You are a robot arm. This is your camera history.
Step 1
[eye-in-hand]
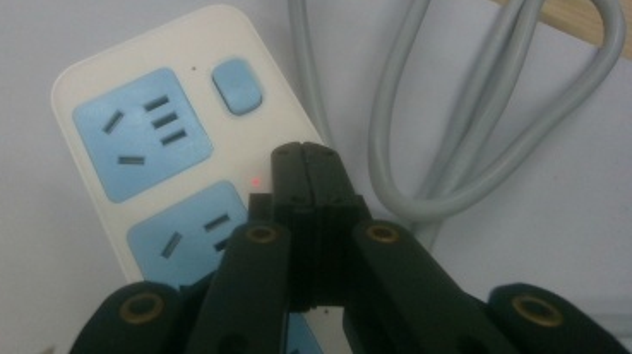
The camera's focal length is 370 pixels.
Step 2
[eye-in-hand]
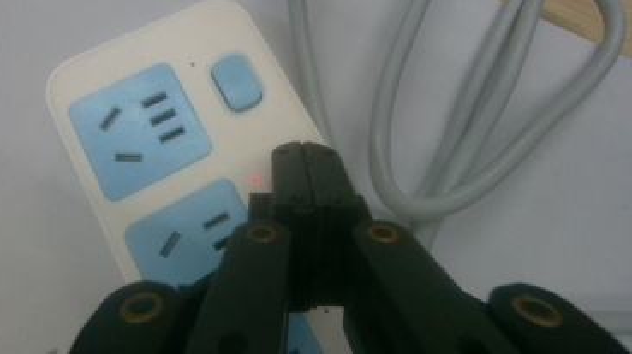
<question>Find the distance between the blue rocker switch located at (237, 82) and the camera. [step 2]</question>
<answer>11.5 centimeters.</answer>
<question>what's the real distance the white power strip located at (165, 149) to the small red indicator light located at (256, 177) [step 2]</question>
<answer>2.9 centimeters.</answer>
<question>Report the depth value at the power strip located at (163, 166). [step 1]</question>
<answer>11.4 centimeters.</answer>
